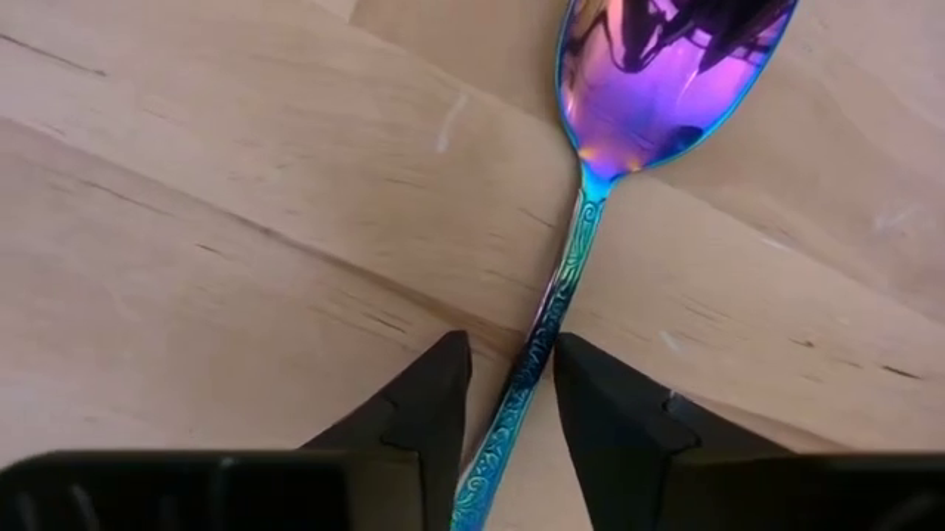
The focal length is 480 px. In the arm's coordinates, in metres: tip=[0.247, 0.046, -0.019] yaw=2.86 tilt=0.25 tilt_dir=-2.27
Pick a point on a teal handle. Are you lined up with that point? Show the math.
Teal handle: pixel (554, 309)
Going straight down, the gripper lands at: (515, 348)
Error right in the image ≈ 0.006 m
Error up in the image ≈ 0.011 m
Image right, in the arm's axes = (cos(yaw), sin(yaw)) = (cos(2.86), sin(2.86)) = (-0.961, 0.278)
Image up, in the arm's axes = (-sin(yaw), cos(yaw)) = (-0.278, -0.961)
Move = error right × image right + error up × image up = 0.006 × (-0.961, 0.278) + 0.011 × (-0.278, -0.961) = (-0.009, -0.009) m
Goal = tip + move = (0.247, 0.046) + (-0.009, -0.009) = (0.238, 0.037) m
Distance to move = √((-0.009)² + (-0.009)²) = 0.013 m
Lined up (within 0.02 m)? 0.013 < 0.02, so yes
